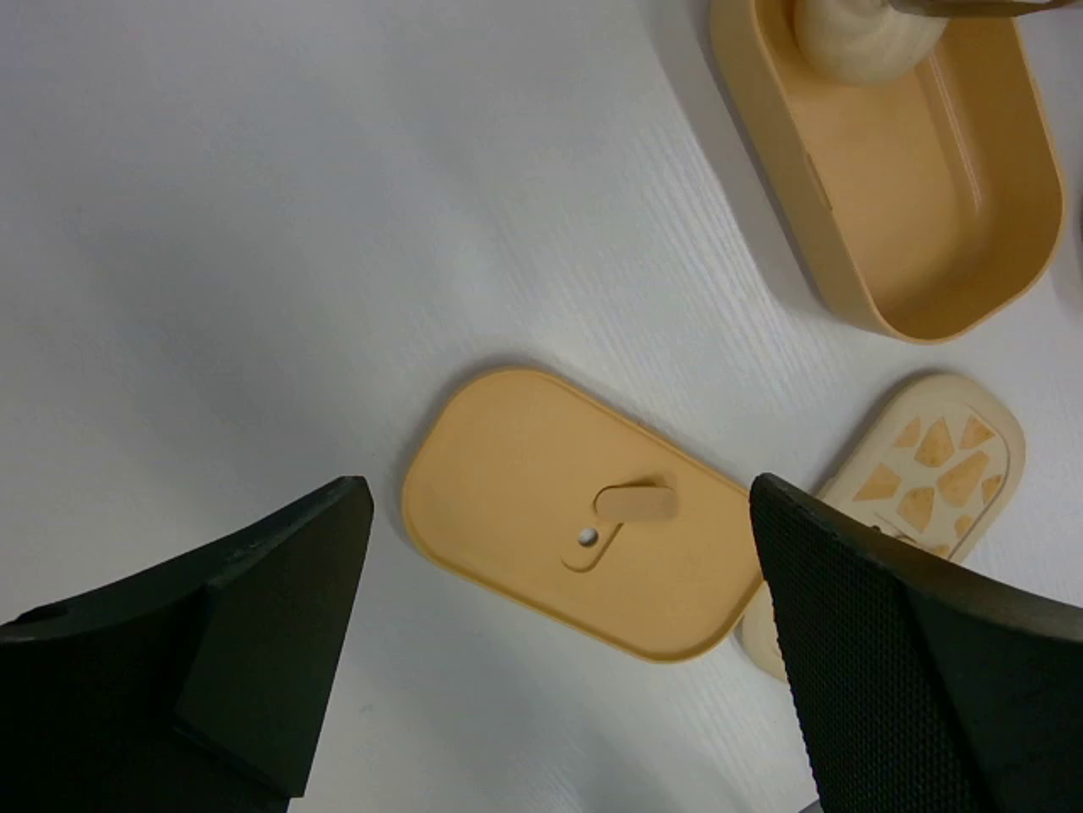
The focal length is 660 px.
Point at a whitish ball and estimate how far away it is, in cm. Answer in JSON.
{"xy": [860, 38], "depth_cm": 24.7}
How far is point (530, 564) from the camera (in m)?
0.314
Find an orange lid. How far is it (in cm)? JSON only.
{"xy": [584, 517], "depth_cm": 31.3}
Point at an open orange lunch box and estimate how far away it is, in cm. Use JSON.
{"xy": [923, 187], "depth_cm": 31.0}
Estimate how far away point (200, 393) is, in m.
0.267
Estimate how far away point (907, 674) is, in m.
0.081
